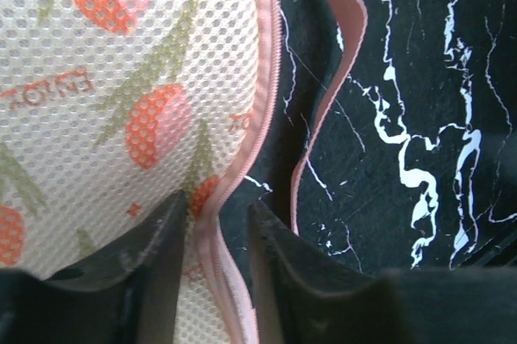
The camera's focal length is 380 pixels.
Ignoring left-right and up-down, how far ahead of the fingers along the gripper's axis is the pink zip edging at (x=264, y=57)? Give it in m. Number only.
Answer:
0.023
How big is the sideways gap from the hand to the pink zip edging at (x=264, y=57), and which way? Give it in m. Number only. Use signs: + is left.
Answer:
-0.016
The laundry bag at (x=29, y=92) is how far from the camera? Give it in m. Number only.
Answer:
0.103
